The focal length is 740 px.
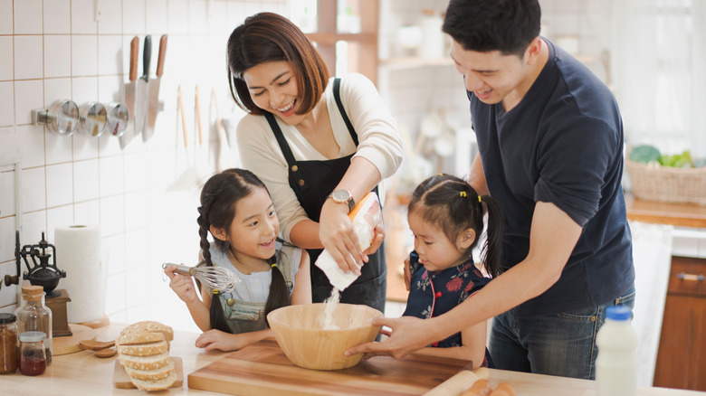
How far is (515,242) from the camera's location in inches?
63.3

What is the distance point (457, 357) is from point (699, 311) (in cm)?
201

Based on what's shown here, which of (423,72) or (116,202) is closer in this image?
(116,202)

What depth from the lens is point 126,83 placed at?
2.16 metres

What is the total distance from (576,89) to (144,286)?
1512 millimetres

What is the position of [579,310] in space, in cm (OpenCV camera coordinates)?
(48, 24, 155)

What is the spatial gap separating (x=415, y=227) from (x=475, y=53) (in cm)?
48

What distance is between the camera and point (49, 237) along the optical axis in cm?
195

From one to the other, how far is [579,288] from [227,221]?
2.64 ft

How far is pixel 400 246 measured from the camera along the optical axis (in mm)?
3547

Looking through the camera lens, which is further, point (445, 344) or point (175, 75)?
point (175, 75)

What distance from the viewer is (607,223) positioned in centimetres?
151

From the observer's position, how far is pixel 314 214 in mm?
1846

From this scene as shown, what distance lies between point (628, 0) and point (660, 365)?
5.68 feet

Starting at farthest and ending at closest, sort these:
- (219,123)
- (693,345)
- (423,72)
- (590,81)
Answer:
(423,72)
(693,345)
(219,123)
(590,81)

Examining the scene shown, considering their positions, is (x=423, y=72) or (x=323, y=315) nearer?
(x=323, y=315)

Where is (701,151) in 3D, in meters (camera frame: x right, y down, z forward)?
(1.70, -0.23, 3.61)

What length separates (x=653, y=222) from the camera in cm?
314

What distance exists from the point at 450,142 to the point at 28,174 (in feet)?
8.31

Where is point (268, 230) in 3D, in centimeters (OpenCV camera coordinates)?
(-20, 8, 173)

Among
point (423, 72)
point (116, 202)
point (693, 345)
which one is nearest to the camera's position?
point (116, 202)

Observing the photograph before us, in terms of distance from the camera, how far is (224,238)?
5.82 feet

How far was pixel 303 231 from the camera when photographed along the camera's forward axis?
174cm
